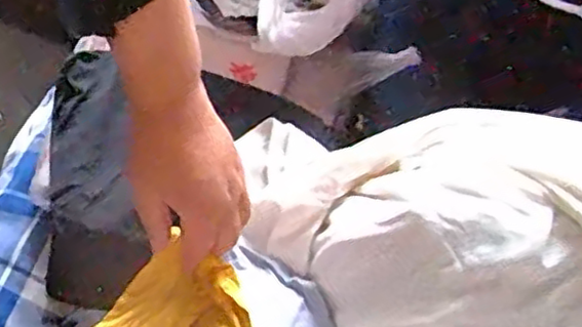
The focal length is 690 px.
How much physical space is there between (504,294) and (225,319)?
178 mm

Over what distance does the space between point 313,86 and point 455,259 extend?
0.33 metres

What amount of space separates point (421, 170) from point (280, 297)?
13.9cm

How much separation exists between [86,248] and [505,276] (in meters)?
0.32

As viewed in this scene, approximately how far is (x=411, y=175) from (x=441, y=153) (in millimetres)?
30

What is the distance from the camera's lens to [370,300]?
50.4cm

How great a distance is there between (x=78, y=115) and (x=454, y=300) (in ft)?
1.10

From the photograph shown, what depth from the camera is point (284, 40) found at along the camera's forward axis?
655mm

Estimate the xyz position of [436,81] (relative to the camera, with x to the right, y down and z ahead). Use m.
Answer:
(0.139, -0.081, 0.745)

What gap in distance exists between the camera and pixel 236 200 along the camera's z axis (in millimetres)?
473

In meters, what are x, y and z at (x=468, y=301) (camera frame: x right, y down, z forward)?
(0.107, 0.087, 0.465)

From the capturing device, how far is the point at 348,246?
1.715 feet

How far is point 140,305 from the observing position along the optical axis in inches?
20.25

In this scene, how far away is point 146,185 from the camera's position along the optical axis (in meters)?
0.46

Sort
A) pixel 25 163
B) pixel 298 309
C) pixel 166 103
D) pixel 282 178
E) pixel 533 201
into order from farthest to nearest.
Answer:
1. pixel 25 163
2. pixel 282 178
3. pixel 298 309
4. pixel 533 201
5. pixel 166 103

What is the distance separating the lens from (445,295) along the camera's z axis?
470 mm

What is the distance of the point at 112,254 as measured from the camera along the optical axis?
0.57m

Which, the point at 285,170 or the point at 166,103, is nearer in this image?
the point at 166,103

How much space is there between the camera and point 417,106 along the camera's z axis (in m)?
0.74

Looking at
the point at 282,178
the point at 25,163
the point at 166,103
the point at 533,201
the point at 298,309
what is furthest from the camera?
the point at 25,163

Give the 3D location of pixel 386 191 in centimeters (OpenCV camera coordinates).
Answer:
(6.3, 2.0, 51.2)

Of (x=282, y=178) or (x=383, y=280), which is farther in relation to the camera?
(x=282, y=178)
